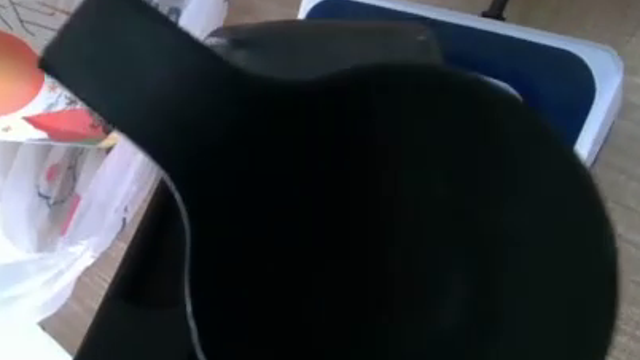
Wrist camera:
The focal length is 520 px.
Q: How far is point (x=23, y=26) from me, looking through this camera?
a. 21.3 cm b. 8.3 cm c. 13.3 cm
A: a
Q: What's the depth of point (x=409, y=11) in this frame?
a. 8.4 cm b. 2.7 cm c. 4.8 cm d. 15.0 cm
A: d
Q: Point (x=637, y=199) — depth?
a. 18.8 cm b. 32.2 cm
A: a
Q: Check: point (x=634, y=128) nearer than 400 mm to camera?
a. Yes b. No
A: a
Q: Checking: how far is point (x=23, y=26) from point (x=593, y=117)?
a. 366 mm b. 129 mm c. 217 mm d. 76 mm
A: c
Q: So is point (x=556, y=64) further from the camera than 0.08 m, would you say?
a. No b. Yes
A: b
